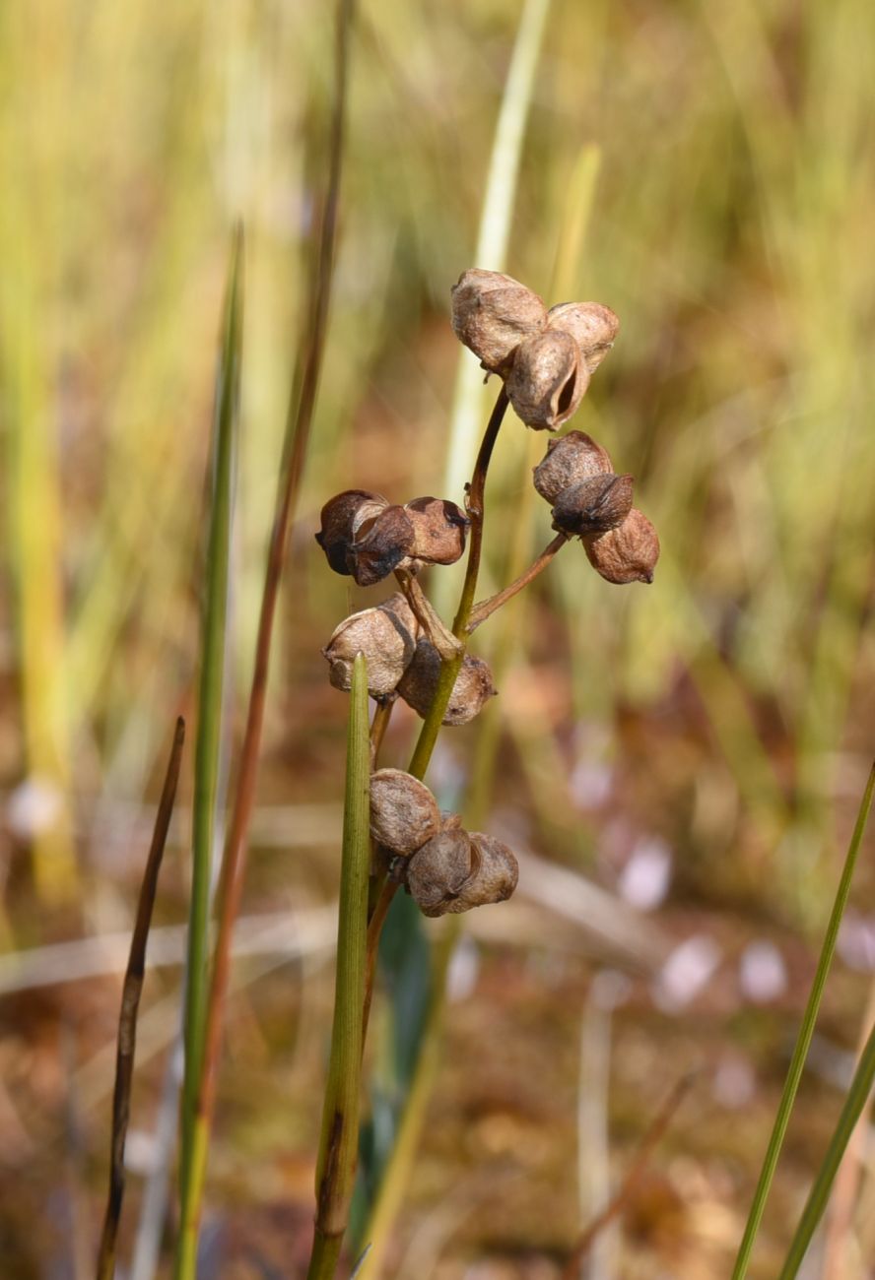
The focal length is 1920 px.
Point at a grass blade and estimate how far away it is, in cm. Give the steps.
Pixel: (208, 695)
Edge pixels: (192, 1263), (238, 226)
Apparent size = √((238 − 192)² + (1263 − 226)²) = 1038 px
Actual size ≈ 7.9 cm
Distance from the camera = focal length × actual size ÷ apparent size = 1920 × 7.9 ÷ 1038 = 14.6 cm
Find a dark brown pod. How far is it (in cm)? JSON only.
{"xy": [495, 316], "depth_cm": 12.5}
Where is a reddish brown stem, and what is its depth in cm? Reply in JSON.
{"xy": [515, 585], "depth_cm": 12.7}
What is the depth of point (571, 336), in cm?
12.5
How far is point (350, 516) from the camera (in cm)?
12.9
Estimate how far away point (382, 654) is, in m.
0.134
